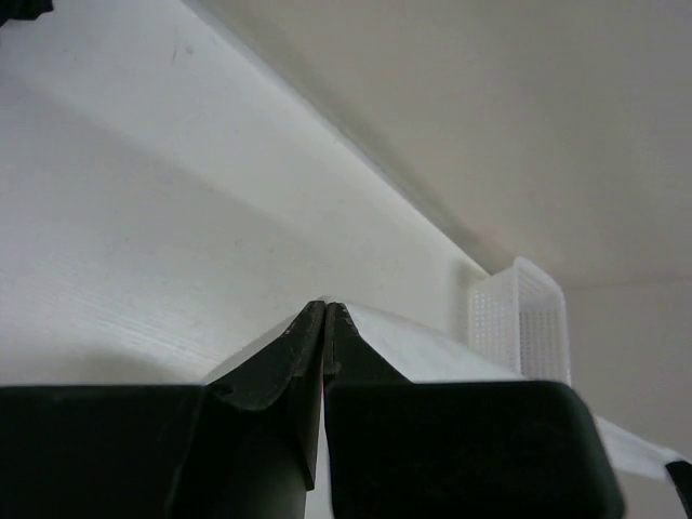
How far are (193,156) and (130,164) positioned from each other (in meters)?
0.063

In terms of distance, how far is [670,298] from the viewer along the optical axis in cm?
77.6

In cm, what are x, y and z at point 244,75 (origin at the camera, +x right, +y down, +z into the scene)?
(-10.6, -21.7, 47.8)

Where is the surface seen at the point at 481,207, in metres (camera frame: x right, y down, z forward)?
(0.244, -0.099, 0.714)

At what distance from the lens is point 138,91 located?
38.3cm

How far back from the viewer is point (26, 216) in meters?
0.307

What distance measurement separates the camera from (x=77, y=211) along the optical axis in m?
0.332

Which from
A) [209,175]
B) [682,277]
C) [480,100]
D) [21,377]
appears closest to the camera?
[21,377]

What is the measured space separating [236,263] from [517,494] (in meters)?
0.421

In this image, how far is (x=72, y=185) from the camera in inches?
13.10

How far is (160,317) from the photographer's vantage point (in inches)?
14.48

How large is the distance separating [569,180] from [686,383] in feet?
1.415

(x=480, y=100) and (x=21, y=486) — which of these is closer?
(x=21, y=486)

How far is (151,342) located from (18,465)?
1.183ft

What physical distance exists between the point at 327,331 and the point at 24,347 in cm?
28.7

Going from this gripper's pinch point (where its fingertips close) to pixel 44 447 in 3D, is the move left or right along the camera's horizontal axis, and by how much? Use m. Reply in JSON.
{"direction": "left", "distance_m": 0.017}

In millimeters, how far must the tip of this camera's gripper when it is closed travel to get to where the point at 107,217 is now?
279

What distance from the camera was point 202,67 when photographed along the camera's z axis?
0.438 meters

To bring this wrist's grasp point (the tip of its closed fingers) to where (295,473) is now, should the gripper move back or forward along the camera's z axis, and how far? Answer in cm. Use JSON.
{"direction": "back", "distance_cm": 8.6}

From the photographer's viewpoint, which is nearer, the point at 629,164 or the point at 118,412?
the point at 118,412

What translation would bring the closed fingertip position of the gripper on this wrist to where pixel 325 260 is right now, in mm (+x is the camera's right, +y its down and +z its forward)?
(-10, -24, 379)

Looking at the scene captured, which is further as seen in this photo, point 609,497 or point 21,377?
point 21,377

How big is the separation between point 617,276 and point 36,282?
919 mm

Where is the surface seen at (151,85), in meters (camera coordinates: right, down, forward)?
(-0.175, -0.169, 0.393)

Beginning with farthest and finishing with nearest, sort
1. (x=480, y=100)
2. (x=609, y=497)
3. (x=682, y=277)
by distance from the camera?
1. (x=682, y=277)
2. (x=480, y=100)
3. (x=609, y=497)

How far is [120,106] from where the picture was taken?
370 millimetres

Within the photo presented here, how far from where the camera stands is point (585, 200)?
2.086 feet
